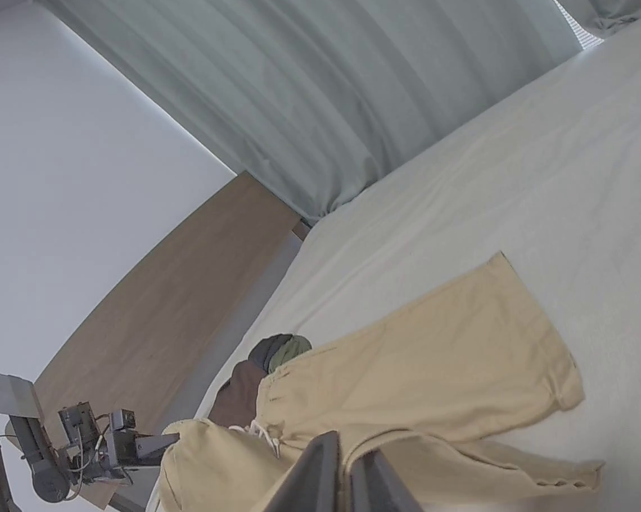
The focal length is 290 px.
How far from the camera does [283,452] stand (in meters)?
0.329

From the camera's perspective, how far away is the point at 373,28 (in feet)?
2.925

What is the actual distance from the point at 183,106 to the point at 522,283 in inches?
62.78

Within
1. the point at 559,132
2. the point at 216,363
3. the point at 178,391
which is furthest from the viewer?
the point at 216,363

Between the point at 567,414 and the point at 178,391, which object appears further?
the point at 178,391

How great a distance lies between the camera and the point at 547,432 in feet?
0.547

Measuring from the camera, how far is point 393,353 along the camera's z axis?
0.372 m

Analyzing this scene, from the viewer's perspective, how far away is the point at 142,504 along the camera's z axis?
651 mm

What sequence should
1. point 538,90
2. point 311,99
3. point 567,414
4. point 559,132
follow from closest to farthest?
point 567,414
point 559,132
point 538,90
point 311,99

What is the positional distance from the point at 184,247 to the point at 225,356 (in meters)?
0.468

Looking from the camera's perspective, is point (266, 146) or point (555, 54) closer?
point (555, 54)

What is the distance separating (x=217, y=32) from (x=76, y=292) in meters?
1.173

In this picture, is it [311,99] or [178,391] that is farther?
[311,99]

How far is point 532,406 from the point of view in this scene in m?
0.184

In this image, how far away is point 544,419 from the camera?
0.176m

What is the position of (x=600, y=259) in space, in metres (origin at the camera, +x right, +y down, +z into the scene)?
(0.291, -0.004, 0.227)

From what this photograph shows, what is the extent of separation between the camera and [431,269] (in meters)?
0.472

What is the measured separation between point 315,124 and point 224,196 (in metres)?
0.536

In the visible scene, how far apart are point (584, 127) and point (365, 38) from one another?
83.4cm

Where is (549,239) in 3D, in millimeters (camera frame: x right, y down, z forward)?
(287, -27, 306)

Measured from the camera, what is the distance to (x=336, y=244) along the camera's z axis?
1010mm

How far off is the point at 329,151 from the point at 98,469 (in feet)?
4.294

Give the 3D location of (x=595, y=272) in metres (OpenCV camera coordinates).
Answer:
(0.280, 0.010, 0.224)
